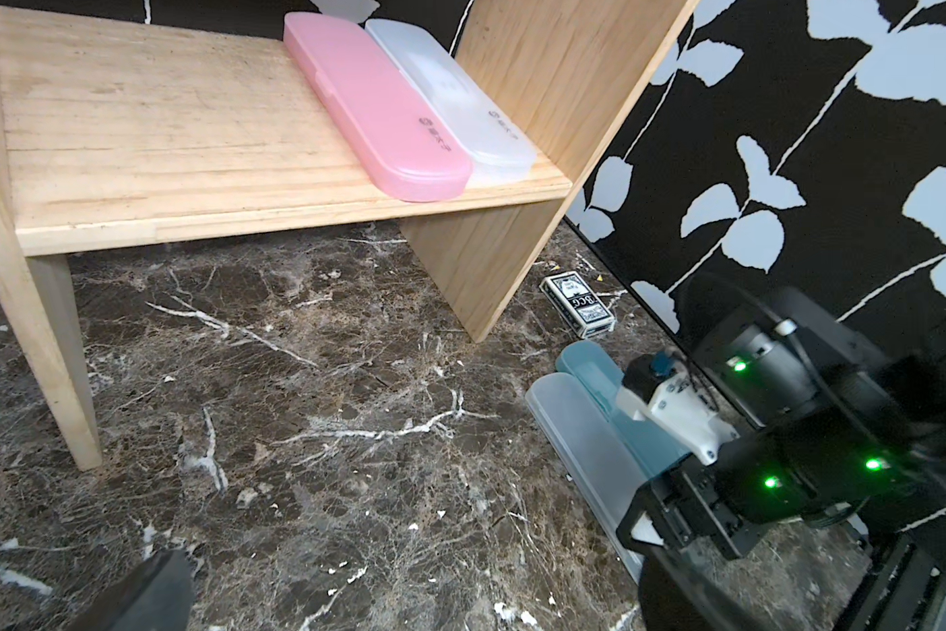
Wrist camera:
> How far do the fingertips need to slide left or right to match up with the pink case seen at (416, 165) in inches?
left 0.1 inches
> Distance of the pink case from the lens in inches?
11.4 inches
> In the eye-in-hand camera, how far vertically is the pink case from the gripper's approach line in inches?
up 1.5 inches
